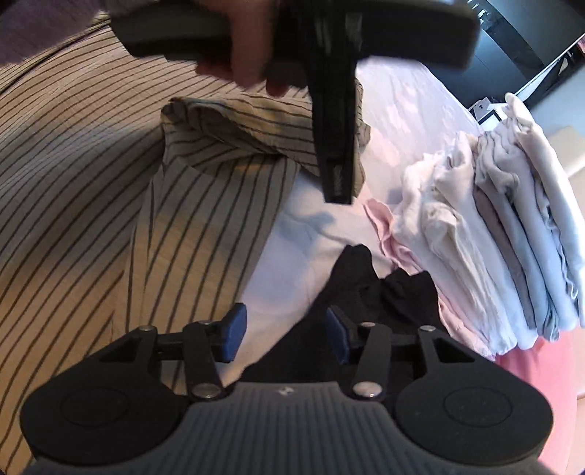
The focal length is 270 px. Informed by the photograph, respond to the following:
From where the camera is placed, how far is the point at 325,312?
7.28 inches

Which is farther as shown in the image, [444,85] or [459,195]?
[444,85]

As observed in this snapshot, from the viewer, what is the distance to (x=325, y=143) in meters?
0.131

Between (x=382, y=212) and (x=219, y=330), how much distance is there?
25.4 centimetres

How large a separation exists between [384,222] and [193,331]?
25.7 cm

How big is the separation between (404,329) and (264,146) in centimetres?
19.6

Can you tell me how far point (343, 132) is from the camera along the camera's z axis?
0.123m

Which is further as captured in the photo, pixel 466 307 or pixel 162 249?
pixel 466 307

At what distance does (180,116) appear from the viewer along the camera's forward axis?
0.197 m

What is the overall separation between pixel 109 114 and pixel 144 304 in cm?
18.3

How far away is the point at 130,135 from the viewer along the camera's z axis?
0.192 meters

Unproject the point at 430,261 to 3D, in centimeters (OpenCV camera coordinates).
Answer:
(14.5, 1.5, 25.3)

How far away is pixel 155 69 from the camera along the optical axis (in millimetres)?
244

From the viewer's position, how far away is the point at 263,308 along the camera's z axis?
0.196 m

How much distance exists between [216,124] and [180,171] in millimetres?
51

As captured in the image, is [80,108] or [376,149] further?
[376,149]

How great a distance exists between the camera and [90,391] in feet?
0.151

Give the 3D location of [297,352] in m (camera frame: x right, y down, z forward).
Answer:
(0.006, 0.066, 0.163)

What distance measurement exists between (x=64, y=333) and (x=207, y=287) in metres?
0.105

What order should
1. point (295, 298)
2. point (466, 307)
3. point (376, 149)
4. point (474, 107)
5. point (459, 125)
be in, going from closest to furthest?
point (295, 298) < point (466, 307) < point (376, 149) < point (459, 125) < point (474, 107)

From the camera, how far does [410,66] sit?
2.804ft

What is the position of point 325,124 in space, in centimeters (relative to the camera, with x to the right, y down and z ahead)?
(1.8, -5.8, 12.0)

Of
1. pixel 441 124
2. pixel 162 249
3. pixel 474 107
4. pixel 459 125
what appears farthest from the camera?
pixel 474 107
